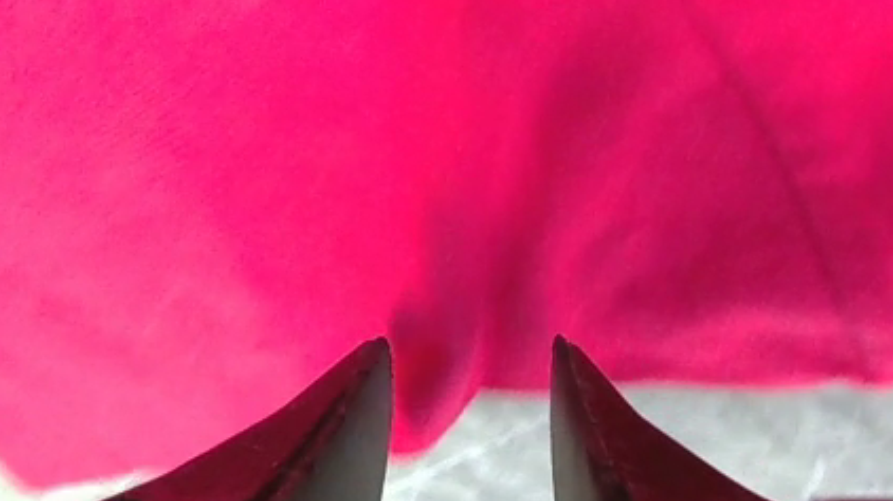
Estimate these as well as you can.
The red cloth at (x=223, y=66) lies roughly 2.5 inches from the fingertips.
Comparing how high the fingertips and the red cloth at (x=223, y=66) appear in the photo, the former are lower.
